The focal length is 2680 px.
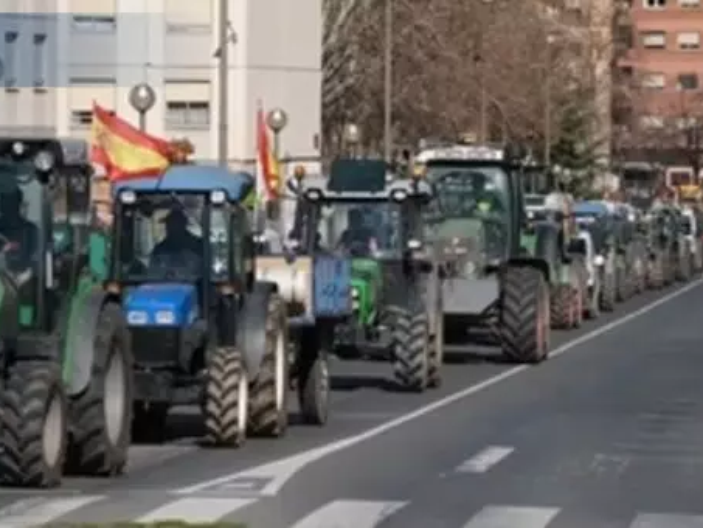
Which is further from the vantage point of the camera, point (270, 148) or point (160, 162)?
point (270, 148)

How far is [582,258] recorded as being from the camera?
5416cm

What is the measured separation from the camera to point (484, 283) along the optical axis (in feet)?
128

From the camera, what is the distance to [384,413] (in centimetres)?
2963

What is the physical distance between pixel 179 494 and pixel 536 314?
18563 millimetres

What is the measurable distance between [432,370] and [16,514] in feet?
49.5

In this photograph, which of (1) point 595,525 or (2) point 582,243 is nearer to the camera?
(1) point 595,525

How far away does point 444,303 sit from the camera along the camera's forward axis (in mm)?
38613

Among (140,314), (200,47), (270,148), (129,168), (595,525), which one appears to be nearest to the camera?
(595,525)

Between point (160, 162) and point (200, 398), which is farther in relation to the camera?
point (160, 162)

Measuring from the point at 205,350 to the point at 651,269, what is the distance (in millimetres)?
48478

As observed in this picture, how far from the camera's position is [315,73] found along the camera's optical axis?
72.3 metres

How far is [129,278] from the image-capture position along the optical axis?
2516 centimetres

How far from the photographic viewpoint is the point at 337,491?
20.9m

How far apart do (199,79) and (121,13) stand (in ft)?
8.90

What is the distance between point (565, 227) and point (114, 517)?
110 feet

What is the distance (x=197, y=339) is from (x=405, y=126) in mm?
54146

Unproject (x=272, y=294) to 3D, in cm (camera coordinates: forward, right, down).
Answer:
(2596, -77, 29)

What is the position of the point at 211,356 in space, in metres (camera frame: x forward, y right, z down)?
(24.52, -1.28, 0.85)

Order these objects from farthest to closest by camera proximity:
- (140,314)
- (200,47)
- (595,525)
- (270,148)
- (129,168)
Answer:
(200,47)
(270,148)
(129,168)
(140,314)
(595,525)

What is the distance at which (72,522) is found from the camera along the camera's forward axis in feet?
60.2

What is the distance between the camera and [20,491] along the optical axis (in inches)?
805

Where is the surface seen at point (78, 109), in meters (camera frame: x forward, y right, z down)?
(68.48, -7.00, -3.96)
